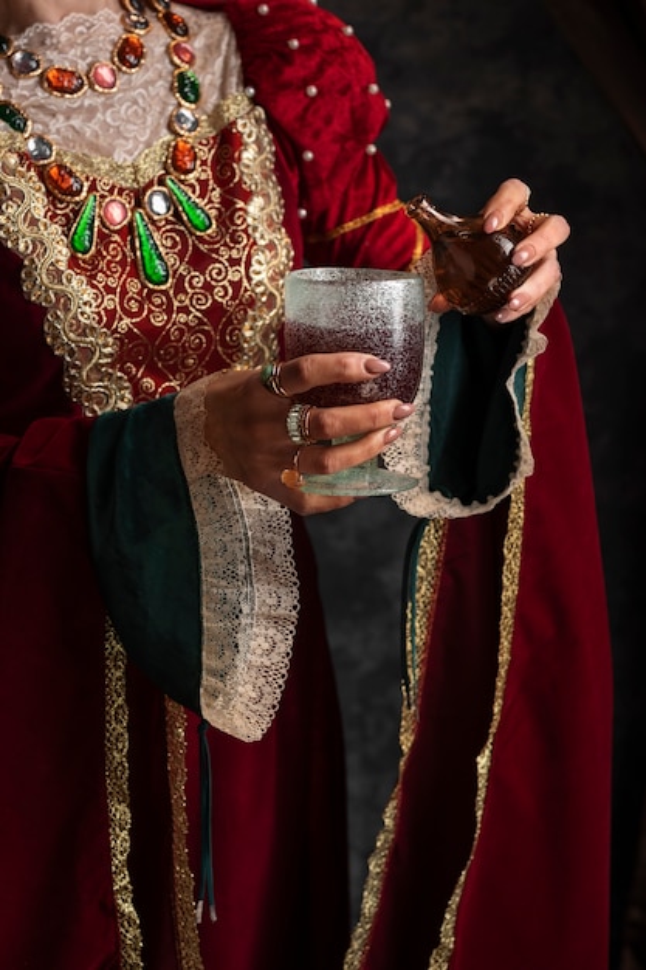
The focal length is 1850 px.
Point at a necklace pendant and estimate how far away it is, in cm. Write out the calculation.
Pixel: (149, 254)
Edges: (137, 209), (160, 287)
Apparent size = √((160 - 137)² + (287 - 209)²) = 81 px
True size ≈ 6.7 cm
Depth = focal length · true size / apparent size = 1850 · 6.7 / 81 = 153.0 cm
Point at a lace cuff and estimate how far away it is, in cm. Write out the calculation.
Pixel: (237, 583)
Edges: (206, 378), (259, 735)
Apparent size = √((259 - 206)² + (735 - 378)²) = 361 px
True size ≈ 27.3 cm
Depth = focal length · true size / apparent size = 1850 · 27.3 / 361 = 139.9 cm
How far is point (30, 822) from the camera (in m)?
1.443
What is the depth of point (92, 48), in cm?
156.9
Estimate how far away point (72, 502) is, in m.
1.425
